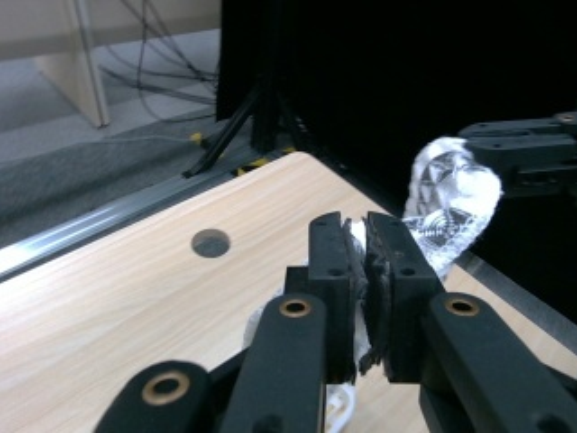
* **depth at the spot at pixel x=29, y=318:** 420 millimetres
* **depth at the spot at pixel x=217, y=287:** 473 millimetres
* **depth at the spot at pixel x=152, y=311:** 441 millimetres
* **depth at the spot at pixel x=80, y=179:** 1470 millimetres
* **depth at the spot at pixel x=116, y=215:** 1362 millimetres
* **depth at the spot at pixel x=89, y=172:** 1501 millimetres
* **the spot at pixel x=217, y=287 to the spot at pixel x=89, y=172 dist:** 1238 millimetres
